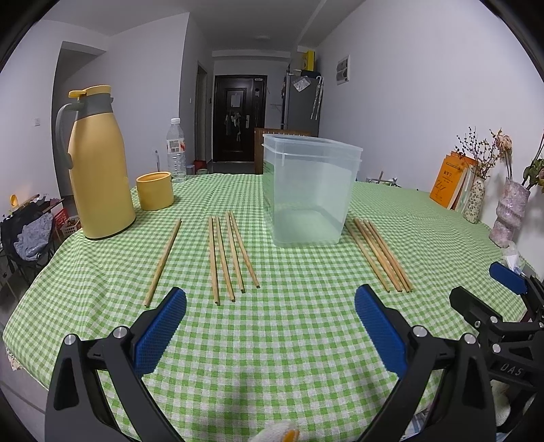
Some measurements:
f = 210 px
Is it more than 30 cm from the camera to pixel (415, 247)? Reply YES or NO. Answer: YES
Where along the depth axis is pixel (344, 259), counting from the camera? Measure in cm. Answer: 33.2 cm
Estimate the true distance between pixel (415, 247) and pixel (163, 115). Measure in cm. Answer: 294.4 cm
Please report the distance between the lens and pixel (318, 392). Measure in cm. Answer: 14.3 cm
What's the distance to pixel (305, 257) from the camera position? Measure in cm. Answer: 33.2 cm
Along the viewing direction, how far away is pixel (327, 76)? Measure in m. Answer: 2.327 m
